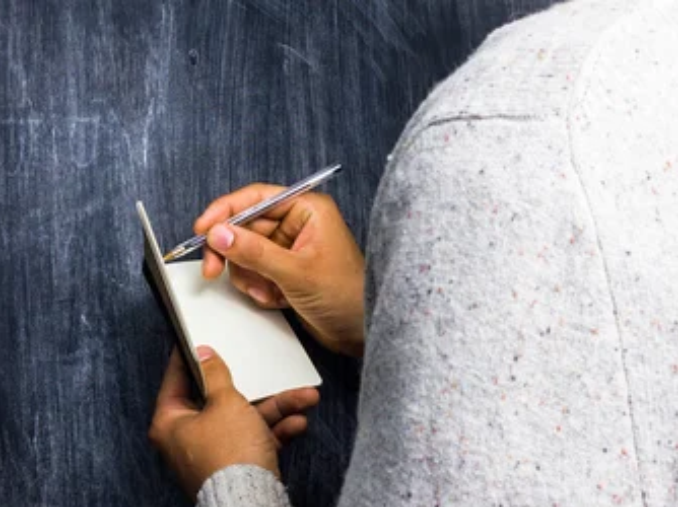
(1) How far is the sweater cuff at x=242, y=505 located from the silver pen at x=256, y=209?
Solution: I'd say 22.3 centimeters.
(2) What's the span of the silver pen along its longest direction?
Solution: Probably 14.2 centimeters.
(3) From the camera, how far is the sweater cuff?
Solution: 108.4 centimeters from the camera.
